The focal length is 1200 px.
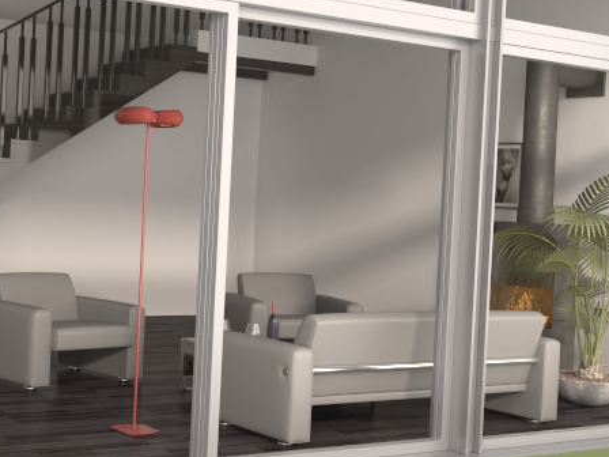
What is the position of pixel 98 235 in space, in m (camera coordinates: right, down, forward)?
(-2.18, 0.08, 12.63)

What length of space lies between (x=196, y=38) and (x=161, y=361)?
393cm

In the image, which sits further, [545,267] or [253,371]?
[545,267]

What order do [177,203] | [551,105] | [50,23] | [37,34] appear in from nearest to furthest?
[551,105], [50,23], [37,34], [177,203]

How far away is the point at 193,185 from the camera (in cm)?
1331

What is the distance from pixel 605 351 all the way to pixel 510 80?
2526 mm

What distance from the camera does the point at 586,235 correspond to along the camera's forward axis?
8269 mm

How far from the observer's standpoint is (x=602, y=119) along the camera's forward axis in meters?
9.93

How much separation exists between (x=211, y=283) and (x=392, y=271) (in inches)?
256

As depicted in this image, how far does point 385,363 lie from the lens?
22.6ft

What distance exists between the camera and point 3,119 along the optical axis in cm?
1088

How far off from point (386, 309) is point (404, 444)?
221 inches

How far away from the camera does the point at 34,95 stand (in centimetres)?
1212

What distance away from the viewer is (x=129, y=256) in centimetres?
1287

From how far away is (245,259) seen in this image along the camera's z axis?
45.2 feet

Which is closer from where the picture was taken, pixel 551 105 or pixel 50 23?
pixel 551 105

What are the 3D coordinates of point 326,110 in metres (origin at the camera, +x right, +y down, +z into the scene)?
(0.23, -1.25, 12.82)

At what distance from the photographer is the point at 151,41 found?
11.8 m

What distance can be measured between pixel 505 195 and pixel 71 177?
4513 millimetres

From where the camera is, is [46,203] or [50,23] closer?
[50,23]

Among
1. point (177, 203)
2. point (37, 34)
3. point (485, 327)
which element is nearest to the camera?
point (485, 327)

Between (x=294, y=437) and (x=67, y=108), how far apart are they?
576 cm

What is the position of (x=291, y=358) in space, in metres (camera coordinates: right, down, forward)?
(-0.07, 0.69, 6.42)
